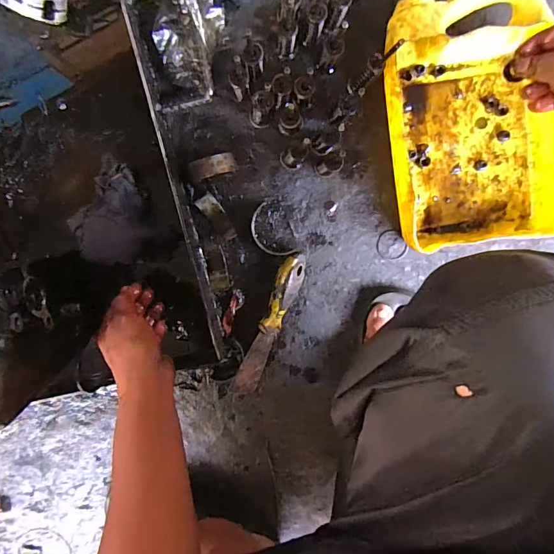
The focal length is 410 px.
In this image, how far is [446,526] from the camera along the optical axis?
23.3cm

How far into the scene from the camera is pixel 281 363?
0.558m

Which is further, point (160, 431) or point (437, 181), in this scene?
point (437, 181)

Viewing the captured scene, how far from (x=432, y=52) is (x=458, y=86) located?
5.4 cm

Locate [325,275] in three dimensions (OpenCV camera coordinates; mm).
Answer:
(62, -2, 540)

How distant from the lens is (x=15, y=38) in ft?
1.509

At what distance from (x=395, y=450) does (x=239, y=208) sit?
35.7 centimetres

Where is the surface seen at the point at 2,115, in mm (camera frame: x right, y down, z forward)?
(-333, -196, 478)

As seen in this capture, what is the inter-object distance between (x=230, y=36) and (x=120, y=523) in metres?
0.507

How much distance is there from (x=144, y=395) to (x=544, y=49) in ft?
1.545

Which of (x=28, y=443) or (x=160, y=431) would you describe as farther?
(x=28, y=443)

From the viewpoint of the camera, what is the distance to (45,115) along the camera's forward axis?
0.476 m

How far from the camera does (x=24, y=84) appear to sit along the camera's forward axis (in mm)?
468

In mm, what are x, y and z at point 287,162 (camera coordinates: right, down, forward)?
(12, -146, 516)

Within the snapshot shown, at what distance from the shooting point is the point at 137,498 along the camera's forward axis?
318mm

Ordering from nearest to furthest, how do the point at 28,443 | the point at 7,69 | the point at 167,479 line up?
the point at 167,479 < the point at 7,69 < the point at 28,443

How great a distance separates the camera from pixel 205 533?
21.22 inches

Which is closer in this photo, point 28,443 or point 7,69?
point 7,69

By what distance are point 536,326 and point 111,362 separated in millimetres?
343

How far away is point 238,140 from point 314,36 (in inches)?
5.80

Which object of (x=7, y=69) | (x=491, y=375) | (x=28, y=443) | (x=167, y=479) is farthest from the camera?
(x=28, y=443)

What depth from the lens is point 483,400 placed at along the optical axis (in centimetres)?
18.8

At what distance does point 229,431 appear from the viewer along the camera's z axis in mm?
573
